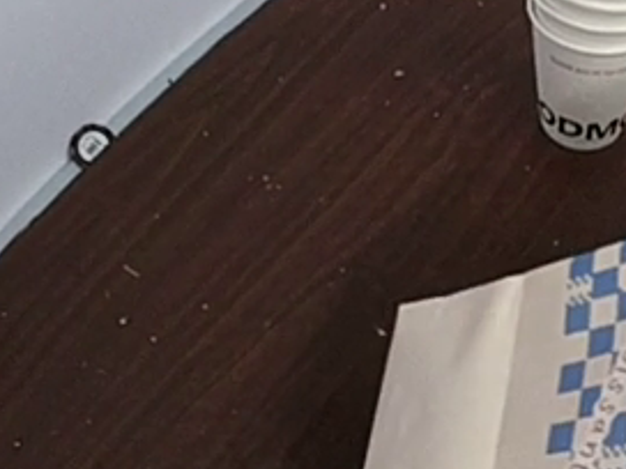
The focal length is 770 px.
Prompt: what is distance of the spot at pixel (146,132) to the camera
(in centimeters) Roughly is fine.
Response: I'd say 62cm.

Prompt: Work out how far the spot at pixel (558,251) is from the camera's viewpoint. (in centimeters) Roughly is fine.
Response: The spot at pixel (558,251) sits about 49cm away.

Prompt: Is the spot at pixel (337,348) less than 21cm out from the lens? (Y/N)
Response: N

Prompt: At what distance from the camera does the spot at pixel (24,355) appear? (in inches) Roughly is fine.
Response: Roughly 21in from the viewpoint.

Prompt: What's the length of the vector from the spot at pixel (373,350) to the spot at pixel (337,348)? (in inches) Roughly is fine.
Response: That's roughly 1in.

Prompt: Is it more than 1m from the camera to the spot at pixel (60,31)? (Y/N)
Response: N

